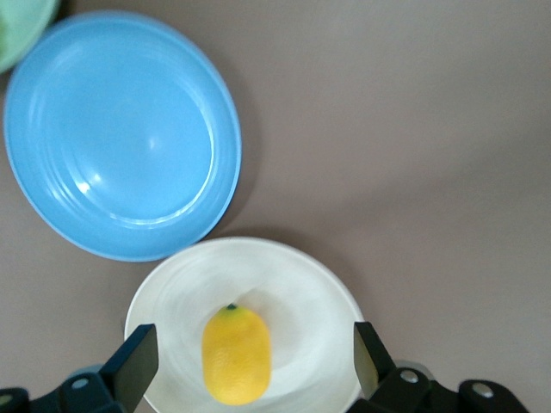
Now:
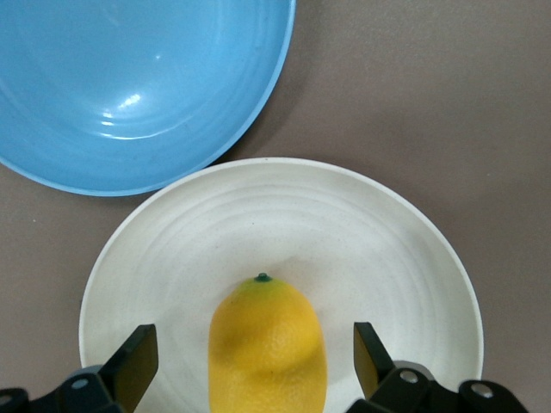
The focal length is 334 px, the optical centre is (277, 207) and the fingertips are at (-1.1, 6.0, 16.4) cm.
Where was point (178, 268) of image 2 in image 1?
[182, 298]
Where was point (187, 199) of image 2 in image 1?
[185, 259]
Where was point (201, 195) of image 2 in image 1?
[194, 256]
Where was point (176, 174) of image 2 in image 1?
[177, 245]
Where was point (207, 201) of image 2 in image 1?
[198, 259]
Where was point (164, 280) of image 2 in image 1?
[173, 305]
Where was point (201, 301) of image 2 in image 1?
[197, 317]
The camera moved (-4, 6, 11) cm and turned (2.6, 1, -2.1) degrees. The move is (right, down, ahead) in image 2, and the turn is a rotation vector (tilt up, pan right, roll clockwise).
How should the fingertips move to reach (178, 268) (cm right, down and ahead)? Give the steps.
Same point in image 1: (182, 298)
Lens distortion: small
Without the rotation = (182, 298) rotated by (-2.6, -1, 2.1) degrees = (171, 311)
Disparity in y = 311 - 268 = 43 px
Pixels from centre = 311 - 207 = 104 px
Depth = (focal length · move down - pixels from centre · move ahead) / disparity = (334 · 6 - 104 · 11) / 43 = (2004 - 1144) / 43 = 860 / 43 = 20.0 cm
Right of the camera = (x - centre x) · depth / focal length = (178 - 277) · 20.0 / 334 = -5.9 cm
Down from the camera = (y - centre y) · depth / focal length = (268 - 207) · 20.0 / 334 = 3.7 cm
Offset = (right, down, depth) - fingertips = (-5.9, 3.7, 20.0) - (-1.1, 6.0, 16.4) = (-4.8, -2.3, 3.6) cm
Would the fingertips close on that exact spot? no
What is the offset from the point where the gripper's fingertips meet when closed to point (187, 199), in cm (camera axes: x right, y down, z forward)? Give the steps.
Same point in image 1: (185, 259)
Lens distortion: small
Without the rotation = (185, 259) rotated by (-2.6, -1, 2.1) degrees = (176, 271)
Disparity in y = 271 - 199 = 72 px
Pixels from centre = 271 - 207 = 64 px
Depth = (focal length · move down - pixels from centre · move ahead) / disparity = (334 · 6 - 64 · 11) / 72 = (2004 - 704) / 72 = 1300 / 72 = 18.1 cm
Right of the camera = (x - centre x) · depth / focal length = (187 - 277) · 18.1 / 334 = -4.9 cm
Down from the camera = (y - centre y) · depth / focal length = (199 - 207) · 18.1 / 334 = -0.4 cm
Offset = (right, down, depth) - fingertips = (-4.9, -0.4, 18.1) - (-1.1, 6.0, 16.4) = (-3.8, -6.4, 1.7) cm
Would the fingertips close on that exact spot? no
